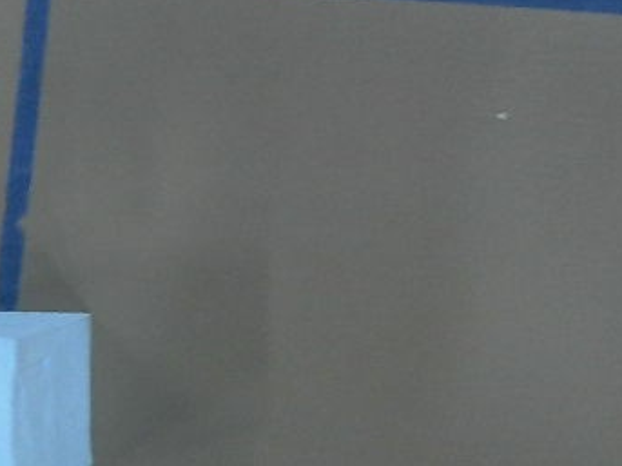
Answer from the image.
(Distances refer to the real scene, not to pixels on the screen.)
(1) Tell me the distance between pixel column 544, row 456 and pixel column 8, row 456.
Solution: 17.9 cm
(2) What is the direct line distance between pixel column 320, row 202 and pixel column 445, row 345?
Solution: 6.8 cm
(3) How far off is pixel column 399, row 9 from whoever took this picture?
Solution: 30.1 cm
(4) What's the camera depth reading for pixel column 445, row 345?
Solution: 30.4 cm
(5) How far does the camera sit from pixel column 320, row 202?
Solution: 30.8 cm
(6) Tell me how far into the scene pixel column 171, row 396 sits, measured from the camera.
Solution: 31.9 cm
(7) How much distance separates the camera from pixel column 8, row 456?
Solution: 26.2 cm
